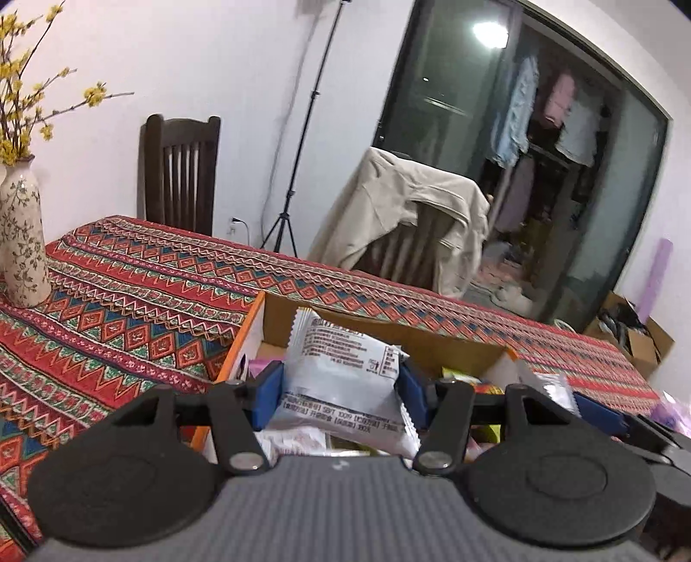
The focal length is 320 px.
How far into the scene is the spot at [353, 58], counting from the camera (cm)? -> 143.0 centimeters
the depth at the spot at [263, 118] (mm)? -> 1306 millimeters
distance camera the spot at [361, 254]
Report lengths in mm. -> 1141 millimeters
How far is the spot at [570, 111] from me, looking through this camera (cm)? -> 200.4 centimeters
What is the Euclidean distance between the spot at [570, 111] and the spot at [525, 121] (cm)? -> 61.0 centimeters
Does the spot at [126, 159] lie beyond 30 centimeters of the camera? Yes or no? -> Yes
